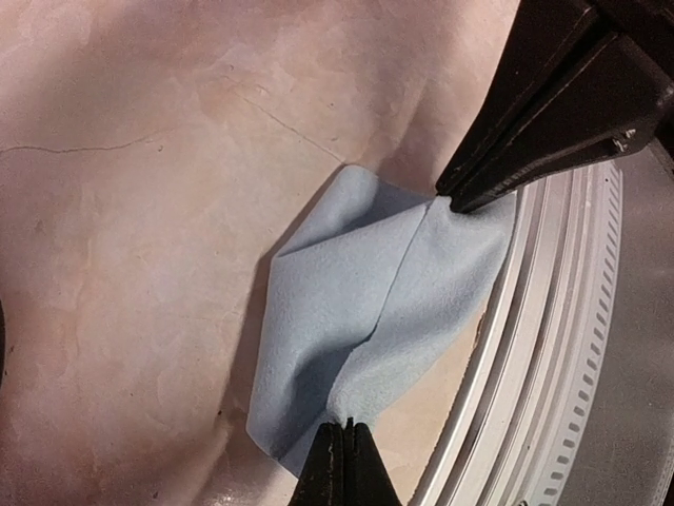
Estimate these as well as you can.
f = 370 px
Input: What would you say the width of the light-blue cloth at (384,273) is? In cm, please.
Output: 6.2
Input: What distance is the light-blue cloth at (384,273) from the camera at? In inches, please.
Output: 4.4
